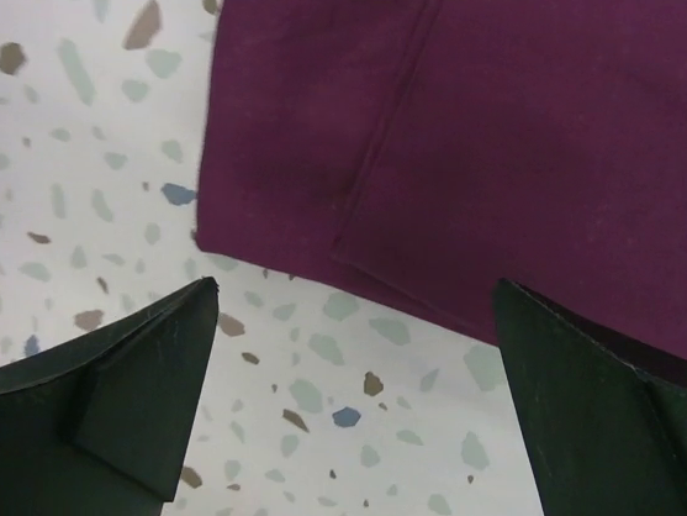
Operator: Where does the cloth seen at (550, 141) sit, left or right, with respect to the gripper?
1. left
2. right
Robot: 2
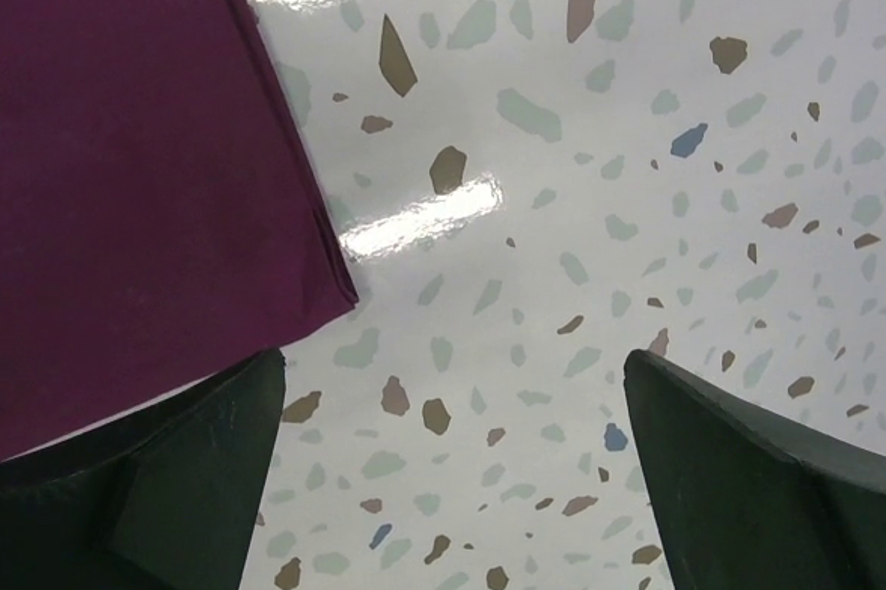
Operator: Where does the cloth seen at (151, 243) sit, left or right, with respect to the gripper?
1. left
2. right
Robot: 1
